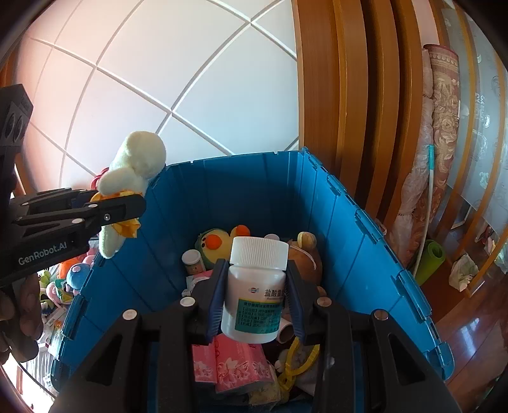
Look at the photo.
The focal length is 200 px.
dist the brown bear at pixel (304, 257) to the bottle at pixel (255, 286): 284 mm
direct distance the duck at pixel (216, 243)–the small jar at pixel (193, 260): 85 mm
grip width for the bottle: 32 mm
